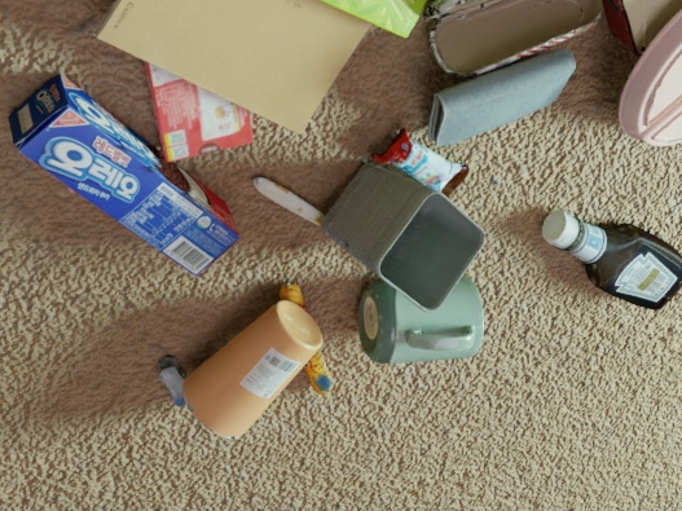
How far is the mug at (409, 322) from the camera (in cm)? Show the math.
Endpoints: (357, 320), (484, 320)
Actual size ~ 12.5 cm
Size in the image = 484 - 357 = 127 px
Focal length ~ 1190 px
Distance from the camera = focal length * actual size / size in the image = 1190 * 12.5 / 127 = 117.1 cm
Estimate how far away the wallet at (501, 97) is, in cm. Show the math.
Endpoints: (428, 124), (575, 69)
Actual size ~ 14.3 cm
Size in the image = sqrt((575 - 428)**2 + (124 - 69)**2) = 157 px
Distance from the camera = focal length * actual size / size in the image = 1190 * 14.3 / 157 = 108.4 cm
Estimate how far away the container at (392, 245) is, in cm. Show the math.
Endpoints: (344, 188), (465, 273)
Actual size ~ 13.5 cm
Size in the image = sqrt((465 - 344)**2 + (273 - 188)**2) = 148 px
Distance from the camera = focal length * actual size / size in the image = 1190 * 13.5 / 148 = 108.5 cm
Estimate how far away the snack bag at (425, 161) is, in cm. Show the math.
Endpoints: (387, 144), (457, 186)
Actual size ~ 7.7 cm
Size in the image = sqrt((457 - 387)**2 + (186 - 144)**2) = 82 px
Distance from the camera = focal length * actual size / size in the image = 1190 * 7.7 / 82 = 111.7 cm
